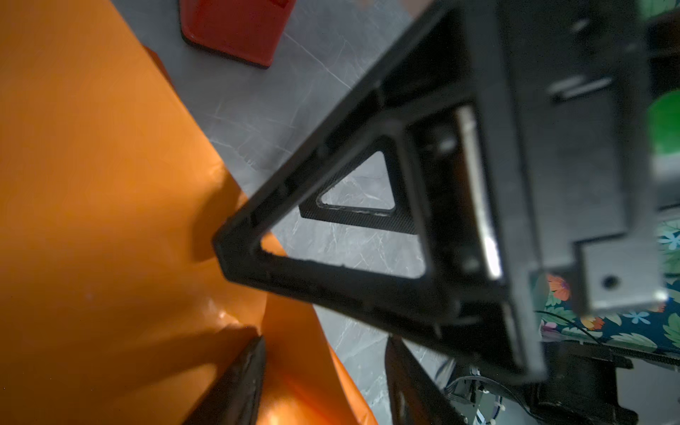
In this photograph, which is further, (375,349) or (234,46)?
(375,349)

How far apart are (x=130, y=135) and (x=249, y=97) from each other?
0.360 ft

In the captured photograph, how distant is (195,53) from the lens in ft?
0.471

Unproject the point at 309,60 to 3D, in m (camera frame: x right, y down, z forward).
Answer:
(-0.015, -0.119, 0.196)

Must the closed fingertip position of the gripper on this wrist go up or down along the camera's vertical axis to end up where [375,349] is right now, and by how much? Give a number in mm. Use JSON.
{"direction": "down", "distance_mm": 67}

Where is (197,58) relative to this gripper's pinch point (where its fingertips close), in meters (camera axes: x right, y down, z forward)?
(-0.078, -0.140, 0.050)

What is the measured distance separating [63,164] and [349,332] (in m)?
0.199

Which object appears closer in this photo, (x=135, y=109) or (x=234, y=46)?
(x=135, y=109)

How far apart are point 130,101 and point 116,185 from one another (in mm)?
23

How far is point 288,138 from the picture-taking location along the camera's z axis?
0.587 feet

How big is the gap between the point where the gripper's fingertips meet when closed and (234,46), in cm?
17.6

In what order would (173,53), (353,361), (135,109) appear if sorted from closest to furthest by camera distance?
1. (135,109)
2. (173,53)
3. (353,361)

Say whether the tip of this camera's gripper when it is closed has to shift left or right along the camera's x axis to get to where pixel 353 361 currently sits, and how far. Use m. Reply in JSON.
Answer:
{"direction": "right", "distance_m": 0.023}

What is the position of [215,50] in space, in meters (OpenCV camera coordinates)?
(-0.071, -0.098, 0.151)

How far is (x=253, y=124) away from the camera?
163 millimetres

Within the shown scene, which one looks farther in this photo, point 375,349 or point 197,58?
point 375,349

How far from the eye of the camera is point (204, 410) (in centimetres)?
6.0

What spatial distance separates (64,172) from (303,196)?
0.210 ft

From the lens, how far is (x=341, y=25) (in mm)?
220

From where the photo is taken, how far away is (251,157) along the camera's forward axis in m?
0.161

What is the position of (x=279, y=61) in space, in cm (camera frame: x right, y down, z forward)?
(-3.6, -10.8, 17.8)

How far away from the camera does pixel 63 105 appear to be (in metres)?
0.061

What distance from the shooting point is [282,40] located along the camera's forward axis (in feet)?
0.593

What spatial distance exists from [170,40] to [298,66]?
0.087m

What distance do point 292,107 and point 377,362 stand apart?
224 mm

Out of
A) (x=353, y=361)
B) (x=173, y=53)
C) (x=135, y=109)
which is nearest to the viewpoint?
(x=135, y=109)

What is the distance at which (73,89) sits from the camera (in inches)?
2.42
